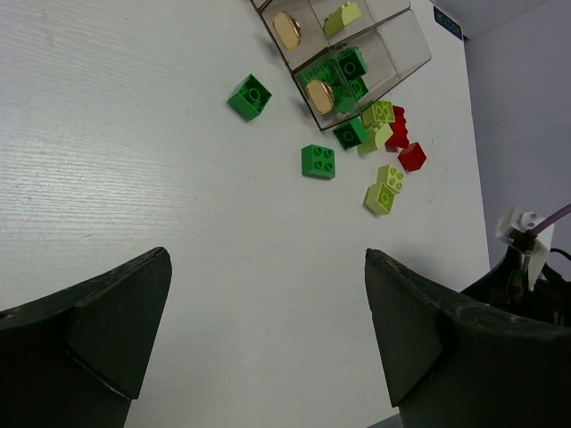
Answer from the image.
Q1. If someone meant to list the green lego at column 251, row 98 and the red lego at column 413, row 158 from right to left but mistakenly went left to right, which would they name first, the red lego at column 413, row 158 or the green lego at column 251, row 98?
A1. the green lego

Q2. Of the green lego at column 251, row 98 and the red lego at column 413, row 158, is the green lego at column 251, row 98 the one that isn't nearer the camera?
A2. no

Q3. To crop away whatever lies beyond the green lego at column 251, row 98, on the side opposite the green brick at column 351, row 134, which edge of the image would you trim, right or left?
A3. left

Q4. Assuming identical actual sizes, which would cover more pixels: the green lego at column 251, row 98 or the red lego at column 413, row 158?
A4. the green lego

